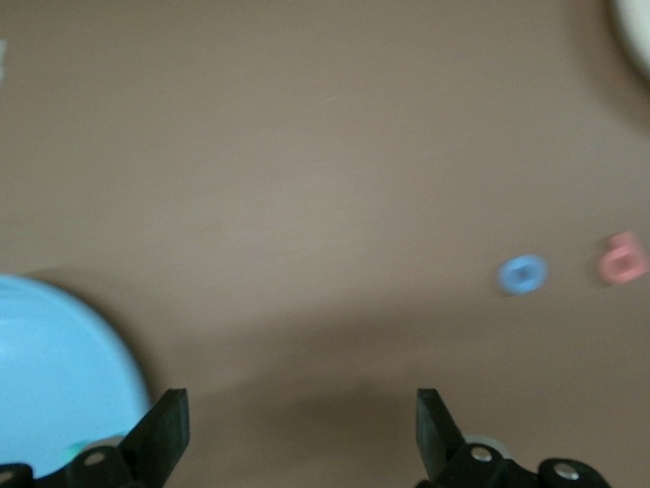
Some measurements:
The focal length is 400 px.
Is the blue plate near column 73, row 386 less than 11 cm away from the gripper tips or not? Answer: No
